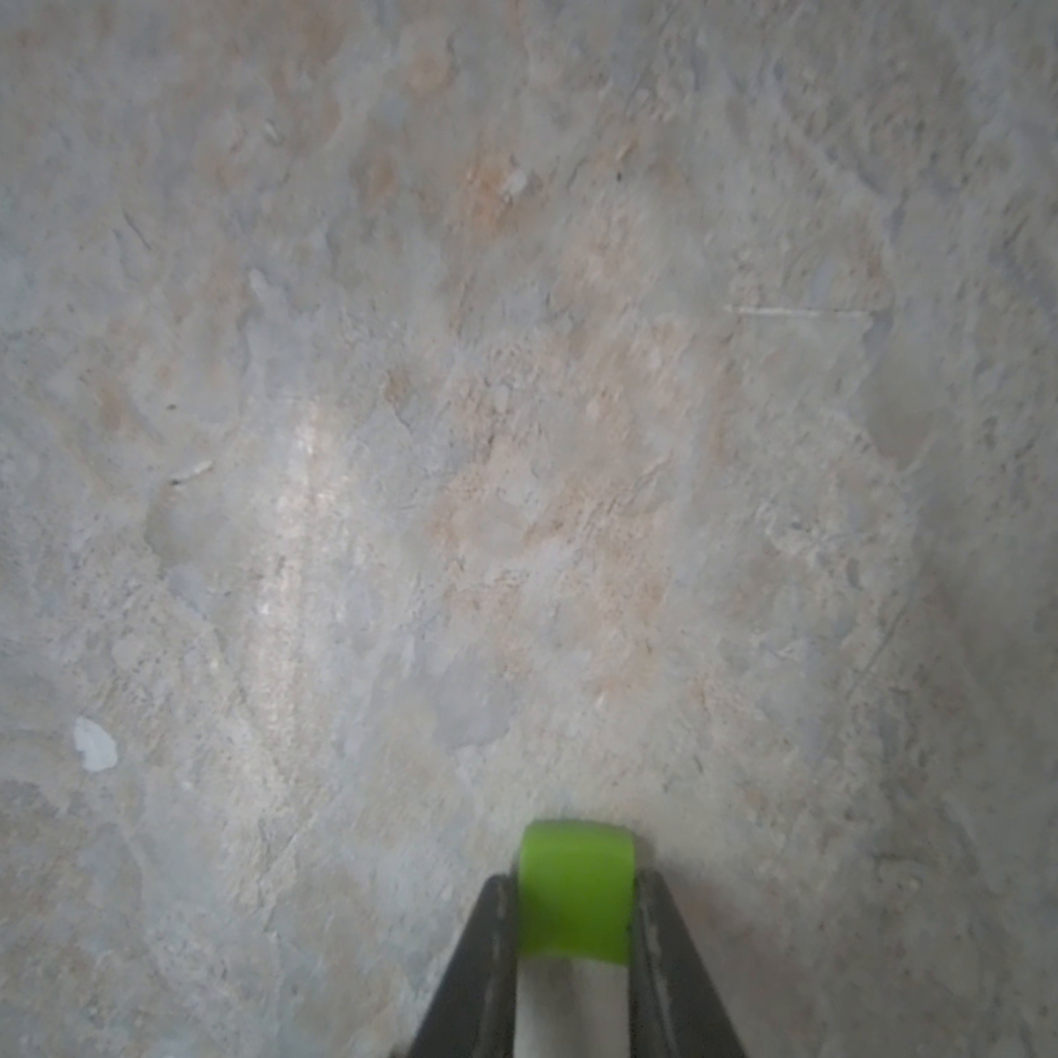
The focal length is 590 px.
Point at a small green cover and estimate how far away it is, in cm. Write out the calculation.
Pixel: (573, 857)
Edge pixels: (518, 887), (632, 895)
Span in pixels = sqrt((632 - 518)**2 + (895 - 887)**2) = 114 px
Physical span ~ 1.7 cm
Distance from the camera = focal length * physical span / span in pixels = 590 * 1.7 / 114 = 8.8 cm
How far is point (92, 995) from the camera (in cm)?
10.1
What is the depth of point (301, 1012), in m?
0.099
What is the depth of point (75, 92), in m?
0.106
